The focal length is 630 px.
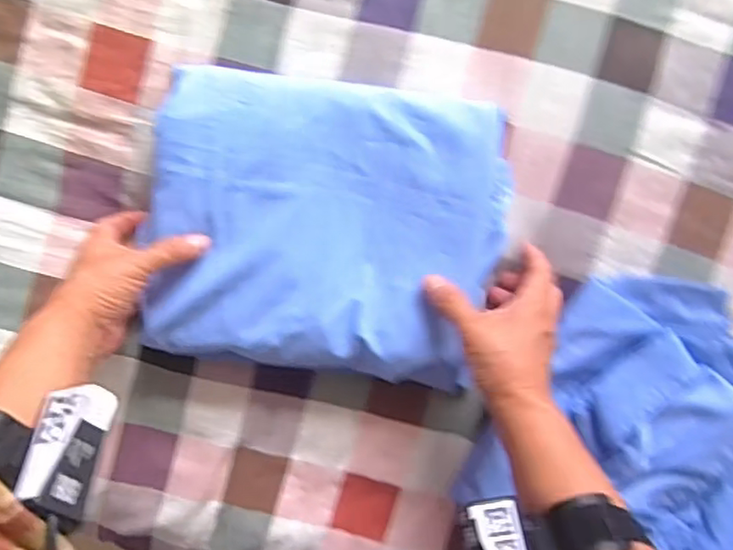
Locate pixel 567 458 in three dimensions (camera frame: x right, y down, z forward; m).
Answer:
(0.125, 0.114, 0.388)

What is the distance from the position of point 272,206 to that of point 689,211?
33.2cm

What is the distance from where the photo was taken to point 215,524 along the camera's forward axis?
20.88 inches

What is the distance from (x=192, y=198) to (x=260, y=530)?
28.6cm

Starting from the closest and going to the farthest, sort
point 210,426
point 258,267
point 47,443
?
point 47,443
point 258,267
point 210,426

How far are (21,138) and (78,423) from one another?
290 millimetres

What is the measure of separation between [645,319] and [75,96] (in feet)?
1.588

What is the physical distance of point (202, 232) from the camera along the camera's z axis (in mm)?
467

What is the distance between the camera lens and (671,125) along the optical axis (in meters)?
0.494

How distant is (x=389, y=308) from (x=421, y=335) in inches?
1.24

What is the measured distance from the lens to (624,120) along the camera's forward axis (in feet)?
1.604

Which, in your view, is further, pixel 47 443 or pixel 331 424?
pixel 331 424

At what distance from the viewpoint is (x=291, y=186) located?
467mm

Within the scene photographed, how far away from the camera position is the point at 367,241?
0.478 metres

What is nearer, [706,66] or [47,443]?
[47,443]

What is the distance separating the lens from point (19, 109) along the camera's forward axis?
0.496m

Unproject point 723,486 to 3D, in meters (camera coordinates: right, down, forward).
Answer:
(0.291, 0.173, 0.511)

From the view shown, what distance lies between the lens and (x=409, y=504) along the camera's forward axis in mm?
525

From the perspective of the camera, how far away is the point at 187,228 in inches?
18.46

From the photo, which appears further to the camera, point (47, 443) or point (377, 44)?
point (377, 44)

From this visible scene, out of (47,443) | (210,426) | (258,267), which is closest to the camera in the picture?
(47,443)

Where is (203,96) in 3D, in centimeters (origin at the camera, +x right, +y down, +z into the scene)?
(-12.2, -13.3, 46.7)

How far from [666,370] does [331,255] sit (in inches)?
10.91
